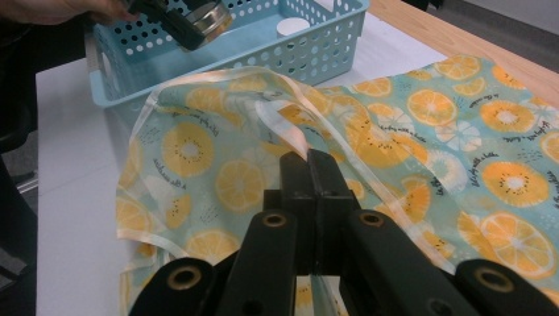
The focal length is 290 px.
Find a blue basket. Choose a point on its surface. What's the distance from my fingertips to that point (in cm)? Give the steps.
Where the fingertips would meet: at (301, 174), depth ≈ 11.2 cm
Blue basket: at (136, 58), depth ≈ 42.2 cm
Ahead = object depth − fingertip depth = 42.2 − 11.2 = 31.0 cm
Right of the fingertips ≈ -22.0 cm
Down from the fingertips ≈ -15.3 cm
Distance = √(ahead² + right² + down²) = √(31.0² + (-22.0)² + (-15.3)²) = 41.0 cm
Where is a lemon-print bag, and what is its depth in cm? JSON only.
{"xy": [437, 134], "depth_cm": 28.7}
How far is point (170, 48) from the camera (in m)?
0.435
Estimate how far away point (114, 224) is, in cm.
26.9
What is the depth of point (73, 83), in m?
0.418
